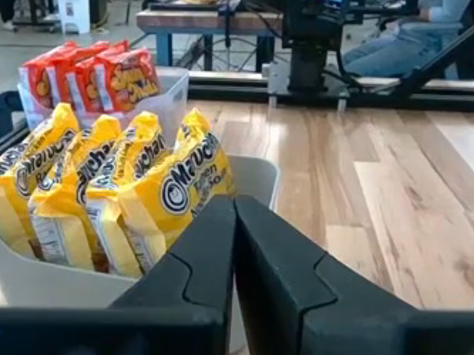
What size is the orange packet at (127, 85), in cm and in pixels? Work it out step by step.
Real size: about 7.3 cm
Endpoints: (122, 53), (131, 110)
Apparent size = sqrt((131 - 122)^2 + (110 - 53)^2) = 58 px
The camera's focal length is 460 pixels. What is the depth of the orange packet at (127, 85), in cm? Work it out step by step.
Distance = focal length * real size / apparent size = 460 * 7.3 / 58 = 57.9 cm
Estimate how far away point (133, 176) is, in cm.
29.4
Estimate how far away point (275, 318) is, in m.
0.071
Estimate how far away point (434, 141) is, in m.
0.604
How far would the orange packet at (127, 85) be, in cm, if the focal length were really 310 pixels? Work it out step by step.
Distance = focal length * real size / apparent size = 310 * 7.3 / 58 = 39.0 cm
